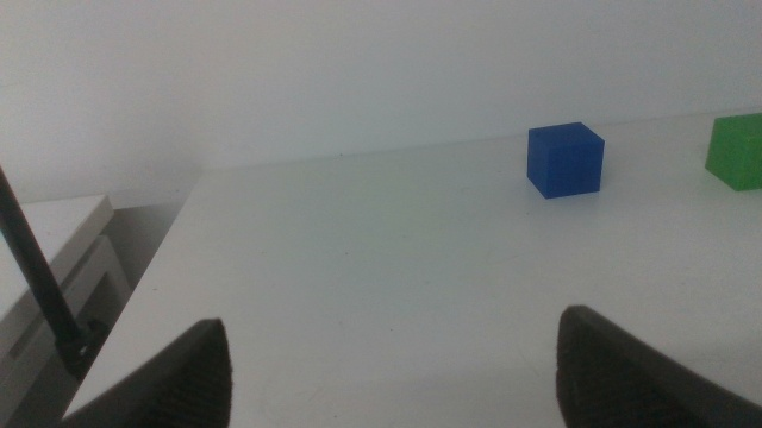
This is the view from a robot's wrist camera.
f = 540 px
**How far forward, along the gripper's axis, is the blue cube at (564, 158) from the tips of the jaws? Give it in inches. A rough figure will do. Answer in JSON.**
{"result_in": 14}

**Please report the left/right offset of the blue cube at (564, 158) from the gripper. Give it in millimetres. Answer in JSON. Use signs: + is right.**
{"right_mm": 162}

